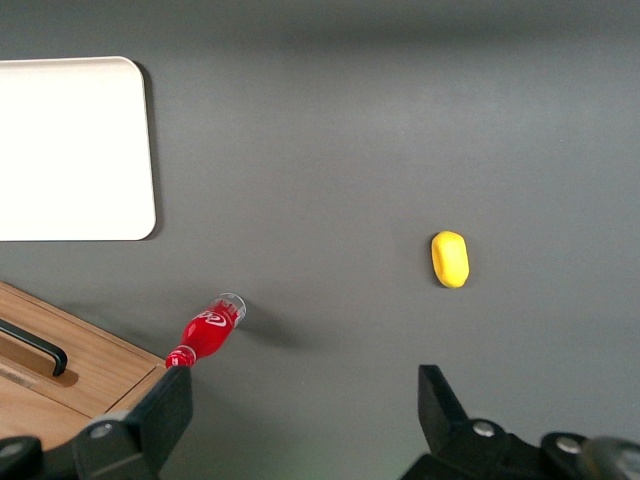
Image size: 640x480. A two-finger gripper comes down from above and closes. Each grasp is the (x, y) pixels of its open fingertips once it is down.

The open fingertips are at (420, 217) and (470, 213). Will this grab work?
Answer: No

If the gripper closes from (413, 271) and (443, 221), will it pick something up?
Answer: No

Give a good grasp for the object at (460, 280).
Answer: [[425, 260], [469, 254]]

